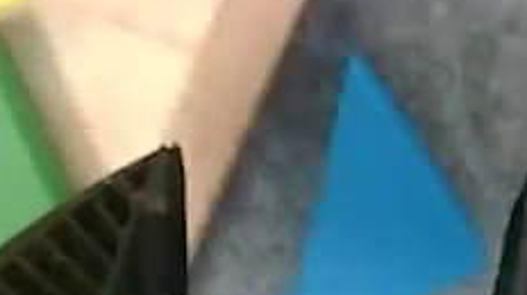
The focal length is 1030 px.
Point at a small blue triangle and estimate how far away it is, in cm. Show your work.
Pixel: (373, 228)
Edge pixels: (311, 208), (488, 252)
Apparent size = sqrt((488 - 311)^2 + (252 - 208)^2) = 182 px
Real size ≈ 2.6 cm
Depth = focal length * real size / apparent size = 1030 * 2.6 / 182 = 14.7 cm
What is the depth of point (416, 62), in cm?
14.5
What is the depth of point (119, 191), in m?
0.115
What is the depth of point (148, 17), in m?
0.140
